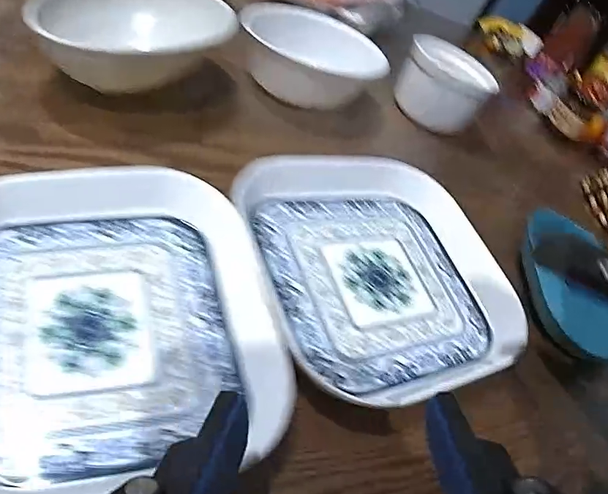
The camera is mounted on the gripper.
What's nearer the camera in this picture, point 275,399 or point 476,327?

That would be point 275,399.

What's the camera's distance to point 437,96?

Depth: 34.9 cm.

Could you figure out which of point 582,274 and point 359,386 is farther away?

Looks like point 359,386.

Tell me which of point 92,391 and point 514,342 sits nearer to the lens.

The closer one is point 92,391.

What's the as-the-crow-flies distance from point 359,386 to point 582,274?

Roughly 10.6 cm.

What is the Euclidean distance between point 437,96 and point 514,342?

That's roughly 22.2 cm.

